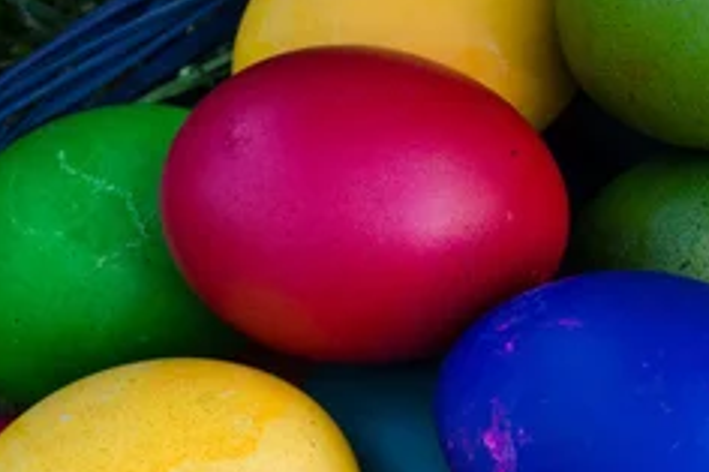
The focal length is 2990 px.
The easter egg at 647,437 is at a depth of 38.2 centimetres.
